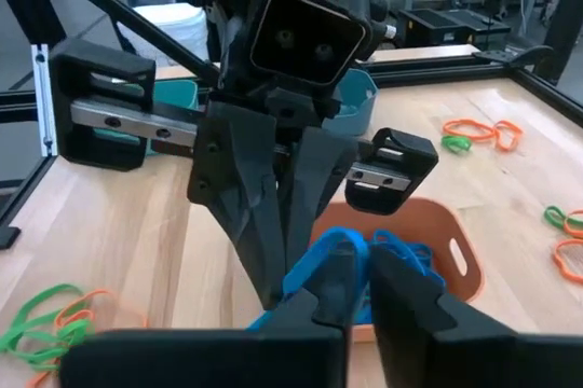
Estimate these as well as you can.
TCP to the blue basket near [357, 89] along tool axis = 44cm.
